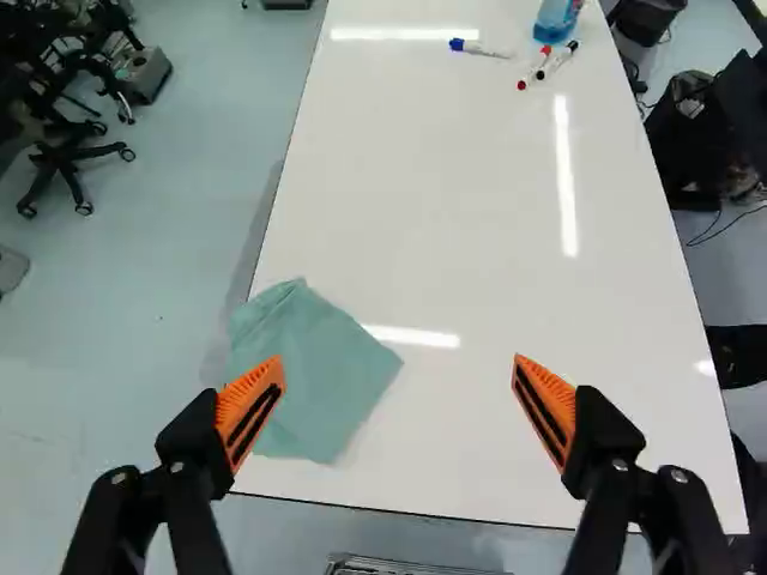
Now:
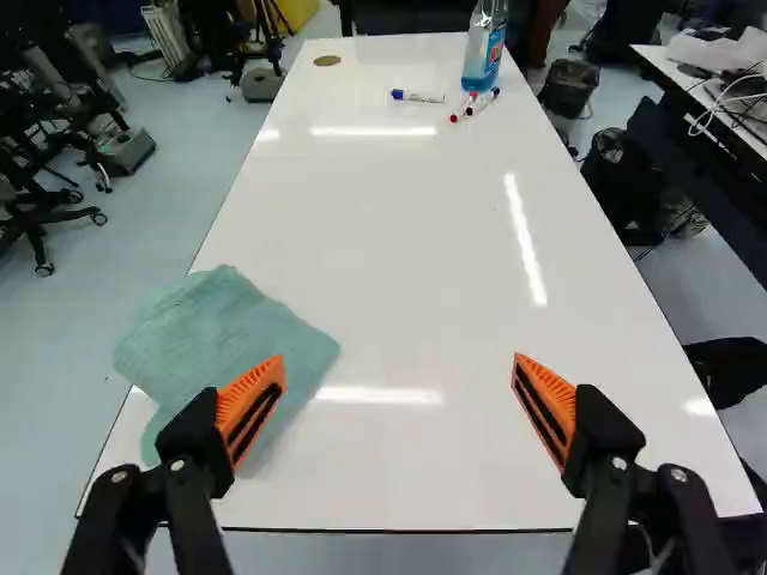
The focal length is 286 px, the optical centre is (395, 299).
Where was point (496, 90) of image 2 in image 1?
[574, 44]
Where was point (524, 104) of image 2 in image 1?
[604, 61]
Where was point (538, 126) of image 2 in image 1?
[618, 100]
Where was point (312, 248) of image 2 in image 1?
[371, 253]
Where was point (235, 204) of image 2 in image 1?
[290, 194]
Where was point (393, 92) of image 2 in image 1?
[452, 42]
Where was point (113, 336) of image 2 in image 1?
[160, 278]
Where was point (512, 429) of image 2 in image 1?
hidden
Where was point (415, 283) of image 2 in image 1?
[471, 298]
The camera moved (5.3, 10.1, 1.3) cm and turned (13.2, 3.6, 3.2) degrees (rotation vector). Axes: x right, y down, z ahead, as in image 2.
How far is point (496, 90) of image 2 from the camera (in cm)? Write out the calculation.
Match in image 1: (574, 44)
Lens distortion: too large to triangulate
Estimated depth ≈ 62.8 cm
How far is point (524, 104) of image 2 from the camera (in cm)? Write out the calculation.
Match in image 1: (604, 61)
Lens distortion: too large to triangulate
Estimated depth ≈ 62.0 cm
